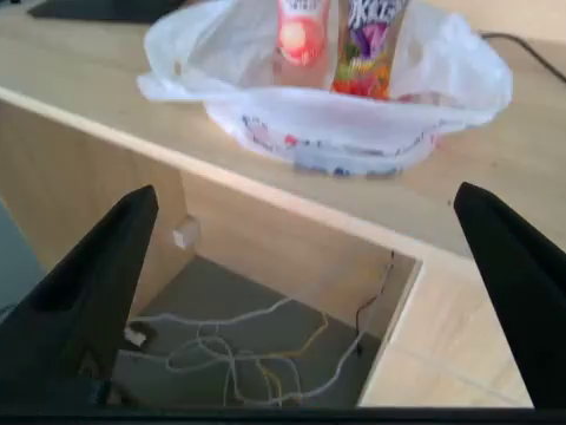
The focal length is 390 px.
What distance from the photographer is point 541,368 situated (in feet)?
0.274

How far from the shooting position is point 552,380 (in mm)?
80

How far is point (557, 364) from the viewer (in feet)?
0.258

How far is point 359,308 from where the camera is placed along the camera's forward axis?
45.17 inches

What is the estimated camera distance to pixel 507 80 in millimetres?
306

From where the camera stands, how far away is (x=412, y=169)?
34.4cm

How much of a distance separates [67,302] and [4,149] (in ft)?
2.800

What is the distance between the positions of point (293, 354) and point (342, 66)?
1.026 meters

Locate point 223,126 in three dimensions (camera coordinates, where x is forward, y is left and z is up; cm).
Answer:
(36.9, 5.7, 8.1)

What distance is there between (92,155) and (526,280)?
0.996m

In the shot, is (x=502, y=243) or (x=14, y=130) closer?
(x=502, y=243)

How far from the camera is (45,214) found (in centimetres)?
88.1

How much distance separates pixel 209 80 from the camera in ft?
1.160

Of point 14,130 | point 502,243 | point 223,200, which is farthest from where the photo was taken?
point 223,200

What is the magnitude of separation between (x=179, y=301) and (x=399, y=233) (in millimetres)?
1190

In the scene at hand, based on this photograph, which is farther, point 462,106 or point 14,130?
point 14,130

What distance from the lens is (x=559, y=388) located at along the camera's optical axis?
0.255 ft

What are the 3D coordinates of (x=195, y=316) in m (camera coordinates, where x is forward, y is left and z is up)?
(1.305, 0.298, -0.357)

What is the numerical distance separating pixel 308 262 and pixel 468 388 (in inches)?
30.57

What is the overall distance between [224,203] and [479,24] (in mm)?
813

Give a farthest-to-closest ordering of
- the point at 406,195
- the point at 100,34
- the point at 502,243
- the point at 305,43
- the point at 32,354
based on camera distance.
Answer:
the point at 100,34 → the point at 305,43 → the point at 406,195 → the point at 502,243 → the point at 32,354

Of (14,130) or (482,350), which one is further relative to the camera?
(14,130)

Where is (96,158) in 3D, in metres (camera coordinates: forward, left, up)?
(0.941, 0.458, 0.131)
